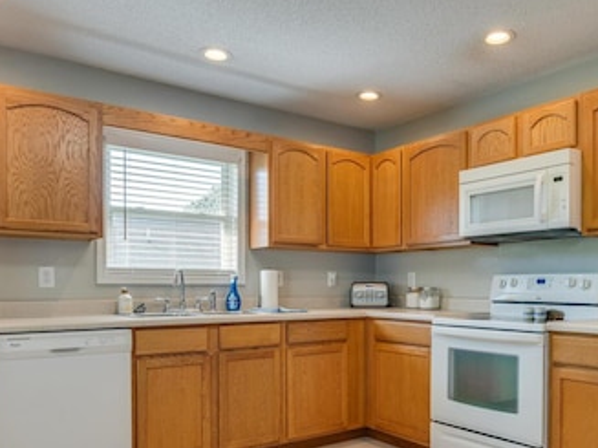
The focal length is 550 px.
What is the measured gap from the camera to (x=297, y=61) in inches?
133

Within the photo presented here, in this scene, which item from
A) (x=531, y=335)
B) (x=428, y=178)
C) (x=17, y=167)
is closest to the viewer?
(x=531, y=335)

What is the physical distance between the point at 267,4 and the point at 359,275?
242cm

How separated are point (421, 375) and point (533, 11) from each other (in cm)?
210

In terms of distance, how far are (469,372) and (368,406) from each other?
3.29 ft

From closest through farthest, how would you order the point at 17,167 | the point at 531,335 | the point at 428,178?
1. the point at 531,335
2. the point at 17,167
3. the point at 428,178

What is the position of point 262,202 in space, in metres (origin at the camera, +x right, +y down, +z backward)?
(-0.23, -0.14, -3.94)

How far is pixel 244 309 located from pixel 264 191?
2.76 ft

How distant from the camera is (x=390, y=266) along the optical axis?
178 inches

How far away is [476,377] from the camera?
288cm

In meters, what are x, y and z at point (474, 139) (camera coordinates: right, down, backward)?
(1.13, -0.53, -3.46)

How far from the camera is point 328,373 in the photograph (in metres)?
3.59

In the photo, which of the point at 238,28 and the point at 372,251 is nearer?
the point at 238,28

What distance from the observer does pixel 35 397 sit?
105 inches

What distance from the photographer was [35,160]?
10.1ft

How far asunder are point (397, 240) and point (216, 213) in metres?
1.31

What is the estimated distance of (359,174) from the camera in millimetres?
4268

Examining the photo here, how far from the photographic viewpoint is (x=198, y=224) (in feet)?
12.8

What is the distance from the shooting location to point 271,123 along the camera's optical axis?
4.26 metres

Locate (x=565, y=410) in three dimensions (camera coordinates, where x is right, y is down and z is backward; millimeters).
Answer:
(1281, 891, -2422)

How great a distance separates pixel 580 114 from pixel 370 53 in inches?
47.3

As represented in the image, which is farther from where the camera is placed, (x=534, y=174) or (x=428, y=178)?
(x=428, y=178)
